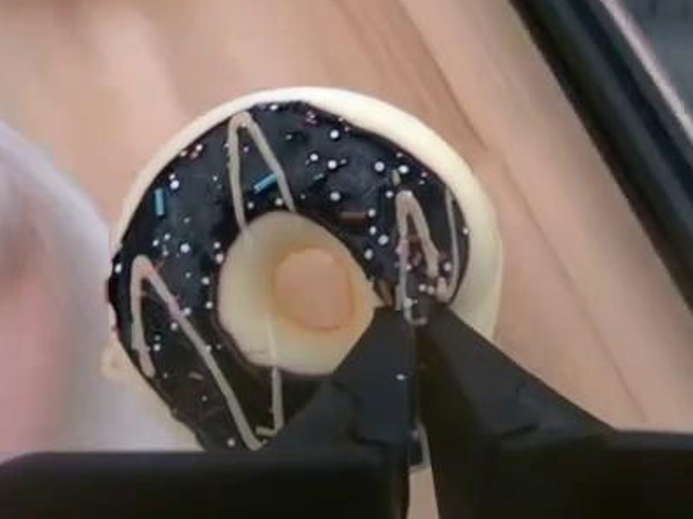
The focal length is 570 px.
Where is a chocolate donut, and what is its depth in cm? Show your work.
Pixel: (300, 269)
Endpoints: (126, 356), (436, 138)
Apparent span = sqrt((436 - 126)^2 + (356 - 138)^2) = 379 px
True span: about 7.8 cm
Depth = focal length * true span / apparent span = 570 * 7.8 / 379 = 11.7 cm
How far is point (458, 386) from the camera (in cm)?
7.4
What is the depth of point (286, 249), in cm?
11.9
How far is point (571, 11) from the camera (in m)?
0.198
